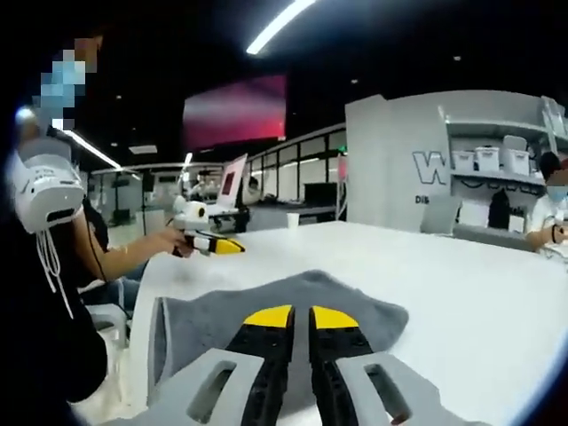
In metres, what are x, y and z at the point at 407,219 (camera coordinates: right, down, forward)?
(1.622, -0.035, 2.371)

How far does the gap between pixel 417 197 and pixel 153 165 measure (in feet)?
22.89

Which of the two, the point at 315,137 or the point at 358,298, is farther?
the point at 315,137

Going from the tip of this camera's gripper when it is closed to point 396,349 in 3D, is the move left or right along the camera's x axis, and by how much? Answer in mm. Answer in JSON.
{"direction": "right", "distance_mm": 122}

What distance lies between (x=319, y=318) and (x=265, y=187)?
622.0 cm

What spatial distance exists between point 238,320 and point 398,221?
2764 millimetres

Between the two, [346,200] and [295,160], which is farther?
[295,160]

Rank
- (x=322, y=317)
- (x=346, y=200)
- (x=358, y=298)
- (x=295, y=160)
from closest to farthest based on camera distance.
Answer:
(x=322, y=317)
(x=358, y=298)
(x=346, y=200)
(x=295, y=160)

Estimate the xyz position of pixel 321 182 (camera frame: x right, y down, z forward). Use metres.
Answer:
(0.560, -0.845, 3.918)

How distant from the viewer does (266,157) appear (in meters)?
5.96

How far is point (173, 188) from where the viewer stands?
5066mm

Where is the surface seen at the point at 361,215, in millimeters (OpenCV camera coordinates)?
(1019, -105, 2771)

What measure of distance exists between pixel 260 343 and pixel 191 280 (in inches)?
15.85

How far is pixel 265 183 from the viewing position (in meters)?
6.10

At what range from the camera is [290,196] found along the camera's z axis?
16.951 ft

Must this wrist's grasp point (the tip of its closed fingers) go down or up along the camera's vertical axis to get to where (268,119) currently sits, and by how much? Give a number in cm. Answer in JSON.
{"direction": "up", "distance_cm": 49.3}

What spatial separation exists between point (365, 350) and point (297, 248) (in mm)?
616

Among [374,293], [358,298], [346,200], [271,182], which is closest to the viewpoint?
[358,298]

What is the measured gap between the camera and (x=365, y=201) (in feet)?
8.87

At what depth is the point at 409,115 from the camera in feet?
6.87

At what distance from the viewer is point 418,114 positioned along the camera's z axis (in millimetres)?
1983

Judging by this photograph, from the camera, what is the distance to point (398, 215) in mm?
2478

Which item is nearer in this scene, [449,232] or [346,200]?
[449,232]

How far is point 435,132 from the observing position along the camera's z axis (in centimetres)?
185.0

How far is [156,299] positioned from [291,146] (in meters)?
5.30

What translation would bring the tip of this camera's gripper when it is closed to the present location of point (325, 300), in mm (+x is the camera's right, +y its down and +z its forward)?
(38, 74, 161)

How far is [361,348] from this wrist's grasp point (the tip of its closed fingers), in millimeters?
67
